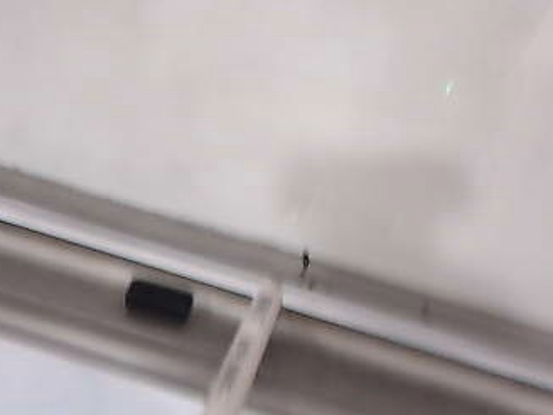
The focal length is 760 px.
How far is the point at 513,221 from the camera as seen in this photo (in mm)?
342

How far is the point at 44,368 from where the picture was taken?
93.3 centimetres

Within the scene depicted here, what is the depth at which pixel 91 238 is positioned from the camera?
0.402 metres

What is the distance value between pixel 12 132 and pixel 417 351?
0.755 ft

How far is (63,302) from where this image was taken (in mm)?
378

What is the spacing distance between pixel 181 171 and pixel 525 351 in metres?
0.189

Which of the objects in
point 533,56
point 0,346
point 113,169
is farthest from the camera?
point 0,346

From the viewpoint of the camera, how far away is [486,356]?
0.382 m

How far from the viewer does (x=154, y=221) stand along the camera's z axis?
39.4cm

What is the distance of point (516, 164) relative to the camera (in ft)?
1.072

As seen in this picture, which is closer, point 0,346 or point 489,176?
point 489,176

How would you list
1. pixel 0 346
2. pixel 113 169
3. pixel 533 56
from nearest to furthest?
pixel 533 56, pixel 113 169, pixel 0 346

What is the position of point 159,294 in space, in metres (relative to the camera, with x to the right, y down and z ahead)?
(-0.059, 0.044, 0.384)

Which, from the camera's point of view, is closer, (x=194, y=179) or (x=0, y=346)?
(x=194, y=179)

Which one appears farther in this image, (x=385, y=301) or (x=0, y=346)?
(x=0, y=346)

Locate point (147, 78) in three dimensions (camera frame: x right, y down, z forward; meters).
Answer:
(-0.059, -0.059, 0.345)

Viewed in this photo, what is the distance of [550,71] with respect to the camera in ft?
0.990

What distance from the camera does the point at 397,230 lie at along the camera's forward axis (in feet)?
1.178

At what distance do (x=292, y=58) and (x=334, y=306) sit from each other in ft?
0.431

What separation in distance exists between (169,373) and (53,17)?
0.168 m

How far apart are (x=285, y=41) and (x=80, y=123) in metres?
0.114

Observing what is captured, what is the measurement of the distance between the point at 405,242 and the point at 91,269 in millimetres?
162

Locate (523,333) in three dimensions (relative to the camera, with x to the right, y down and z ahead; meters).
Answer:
(0.119, 0.060, 0.375)
